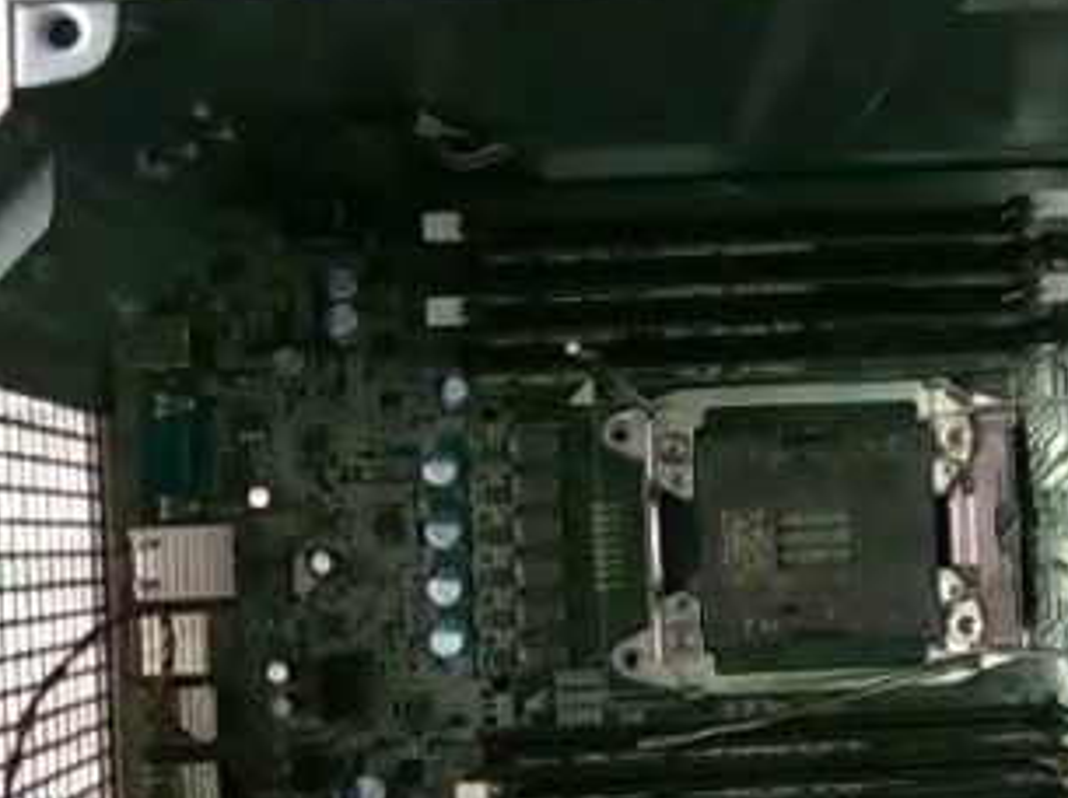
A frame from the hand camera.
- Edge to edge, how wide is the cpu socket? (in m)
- 0.090 metres.
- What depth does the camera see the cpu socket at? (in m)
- 0.344 metres.
